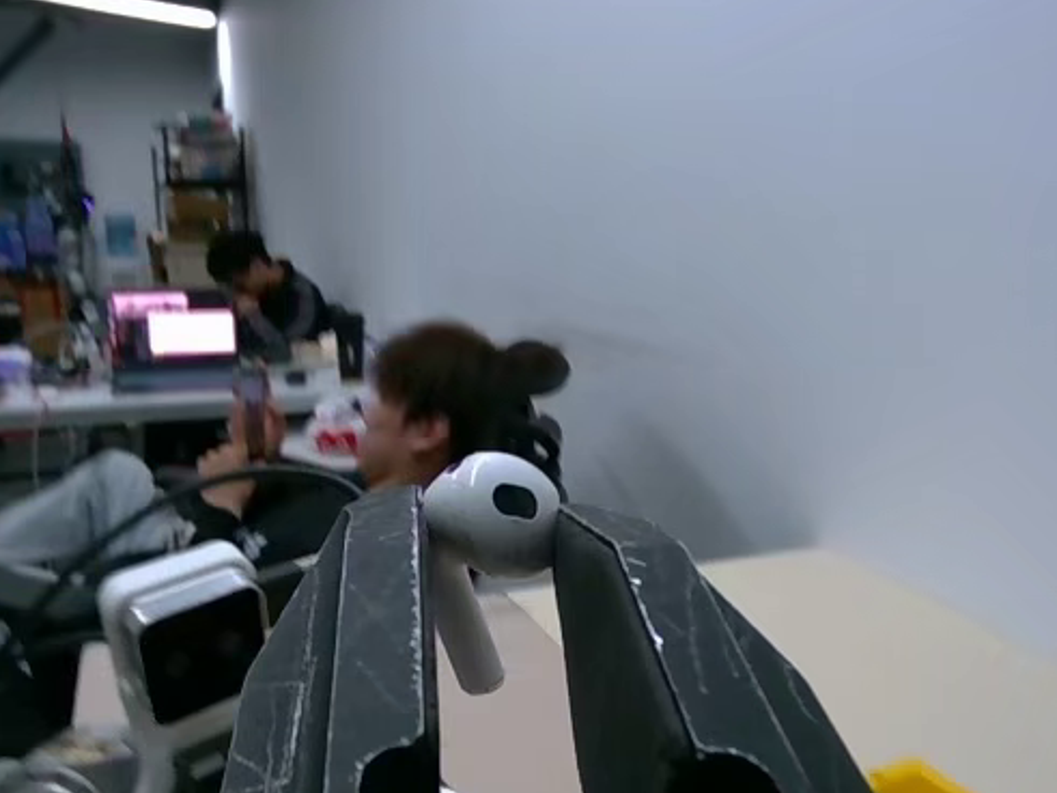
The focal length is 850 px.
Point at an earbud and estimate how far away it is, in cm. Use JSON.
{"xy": [494, 505], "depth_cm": 10.0}
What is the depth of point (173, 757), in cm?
27.4
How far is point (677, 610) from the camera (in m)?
0.07
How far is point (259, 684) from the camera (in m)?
0.07
